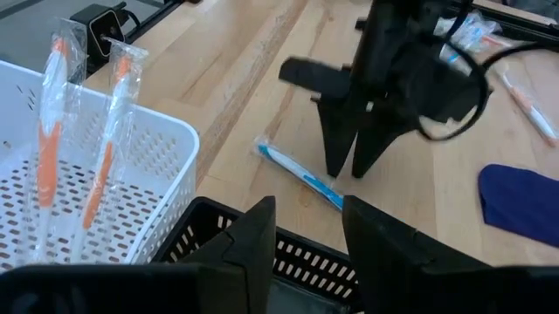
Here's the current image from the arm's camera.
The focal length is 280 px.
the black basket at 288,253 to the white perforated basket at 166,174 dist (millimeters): 126
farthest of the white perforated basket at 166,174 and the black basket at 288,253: white perforated basket
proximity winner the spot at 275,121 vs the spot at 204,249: spot at 204,249
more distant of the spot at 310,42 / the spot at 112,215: spot at 310,42
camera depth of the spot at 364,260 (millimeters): 84
